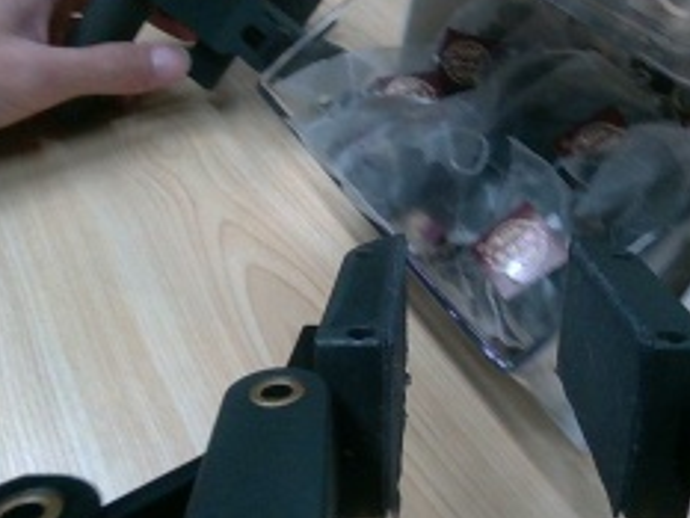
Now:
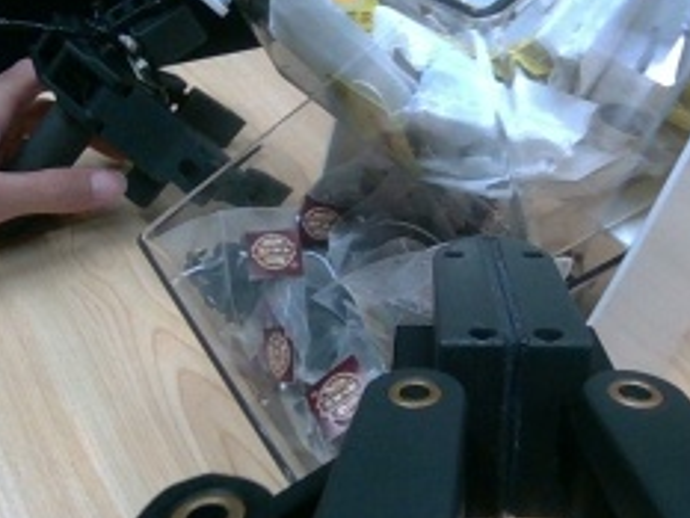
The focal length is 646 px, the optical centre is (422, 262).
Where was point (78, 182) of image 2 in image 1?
[137, 58]
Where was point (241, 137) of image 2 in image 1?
[318, 13]
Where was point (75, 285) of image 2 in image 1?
[140, 175]
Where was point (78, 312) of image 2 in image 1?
[142, 202]
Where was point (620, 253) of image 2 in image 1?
out of view
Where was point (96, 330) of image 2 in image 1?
[160, 221]
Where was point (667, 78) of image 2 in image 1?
out of view
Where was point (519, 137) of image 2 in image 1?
out of view
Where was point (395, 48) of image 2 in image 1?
out of view
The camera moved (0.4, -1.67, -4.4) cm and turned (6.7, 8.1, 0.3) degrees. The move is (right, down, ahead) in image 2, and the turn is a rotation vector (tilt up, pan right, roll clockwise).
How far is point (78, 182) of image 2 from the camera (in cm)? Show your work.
In image 1: (137, 58)
Lens distortion: small
Corrected for the turn = (137, 58) rotated by (-6.7, -8.1, -0.3) degrees = (30, 128)
Parallax in y = 128 - 182 = -54 px
Pixels from centre = 128 - 262 = -134 px
Depth = (focal length · move down - pixels from centre · move ahead) / parallax = (646 · (-1.67) - (-134) · (-4.4)) / (-54) = (-1078.82 - 589.6) / (-54) = -1668.42 / (-54) = 30.9 cm
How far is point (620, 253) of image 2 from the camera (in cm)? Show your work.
In image 1: out of view, so can't triangulate
Depth by eye ≈ 18.5 cm
